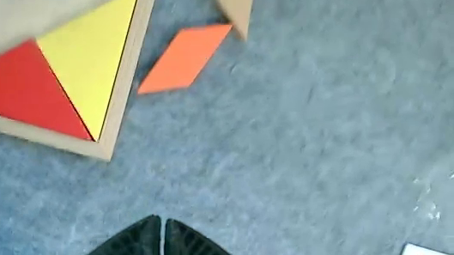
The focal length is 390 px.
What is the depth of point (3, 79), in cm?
22.6
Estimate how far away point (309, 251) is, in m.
0.285
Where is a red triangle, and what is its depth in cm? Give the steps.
Pixel: (14, 86)
Endpoints: (9, 117), (31, 41)
Size in pixels = sqrt((31 - 9)^2 + (117 - 41)^2) = 79 px
Real size ≈ 4.7 cm
Distance = focal length * real size / size in pixels = 390 * 4.7 / 79 = 23.2 cm
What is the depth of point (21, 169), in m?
0.243
